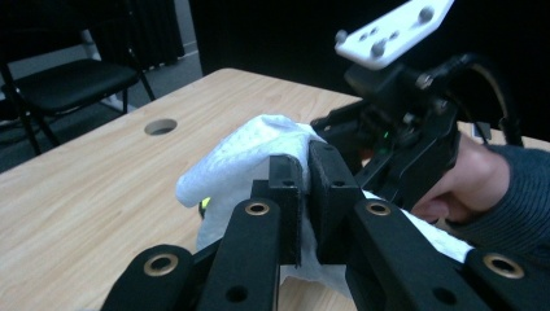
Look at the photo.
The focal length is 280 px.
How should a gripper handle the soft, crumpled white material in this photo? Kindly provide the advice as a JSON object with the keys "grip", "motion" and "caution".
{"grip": "Pinch a fold of the material gently but securely between the jaws.", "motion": "Lift and move it slowly and smoothly.", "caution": "Avoid pulling hard, as the material may tear, and keep clear of the nearby hand."}
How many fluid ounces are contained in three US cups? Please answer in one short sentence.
Three US cups contain 24 US fluid ounces.
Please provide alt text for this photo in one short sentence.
Black gripper jaws hold a crumpled white cloth-like material above a light wooden table, with a person's hand and a second device at the right.
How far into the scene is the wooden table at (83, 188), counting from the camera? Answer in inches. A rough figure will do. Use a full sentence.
Measured from the camera, the wooden table at (83, 188) is 13 inches away.
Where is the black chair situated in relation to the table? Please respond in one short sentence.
The black chair is beside the table, on the left side of the photo.
